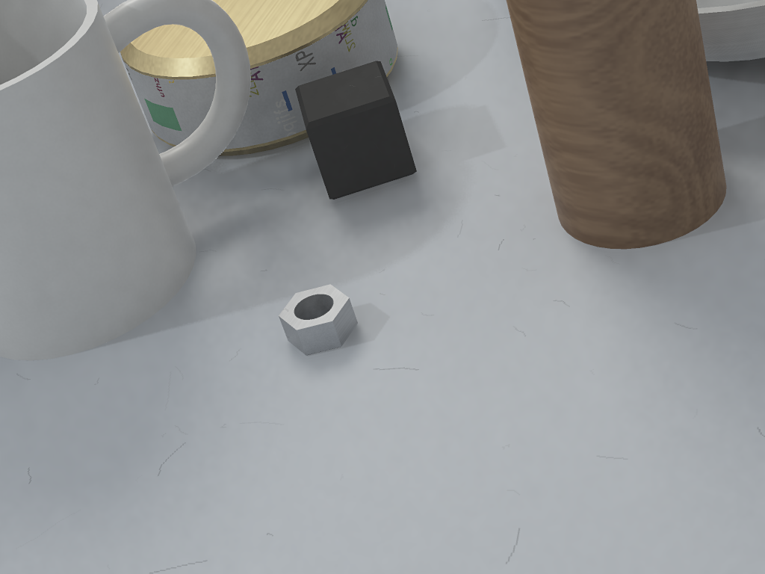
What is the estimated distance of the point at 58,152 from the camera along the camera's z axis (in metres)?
0.392

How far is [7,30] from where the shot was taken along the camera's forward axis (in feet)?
1.430

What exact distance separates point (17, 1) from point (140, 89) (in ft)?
0.212

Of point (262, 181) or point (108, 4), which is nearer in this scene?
point (262, 181)

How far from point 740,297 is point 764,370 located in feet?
0.089

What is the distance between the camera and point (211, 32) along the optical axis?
43.6 centimetres

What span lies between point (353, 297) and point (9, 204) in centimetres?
9.0

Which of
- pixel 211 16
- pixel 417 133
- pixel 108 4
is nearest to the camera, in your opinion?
pixel 211 16

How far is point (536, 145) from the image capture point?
44.4 centimetres

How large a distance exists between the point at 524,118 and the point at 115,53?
122 mm

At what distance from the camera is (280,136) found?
1.560 feet

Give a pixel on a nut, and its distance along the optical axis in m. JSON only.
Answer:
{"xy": [318, 319], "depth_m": 0.389}

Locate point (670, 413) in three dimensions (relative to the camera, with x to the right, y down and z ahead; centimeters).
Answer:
(6.3, 2.8, 34.1)

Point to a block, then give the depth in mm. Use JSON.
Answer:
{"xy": [355, 130], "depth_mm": 437}

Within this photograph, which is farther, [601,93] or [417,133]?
[417,133]

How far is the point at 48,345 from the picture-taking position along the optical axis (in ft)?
1.374

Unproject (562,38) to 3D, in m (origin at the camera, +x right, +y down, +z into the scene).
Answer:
(0.041, -0.057, 0.361)

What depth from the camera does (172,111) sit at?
480 mm

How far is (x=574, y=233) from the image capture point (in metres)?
0.401
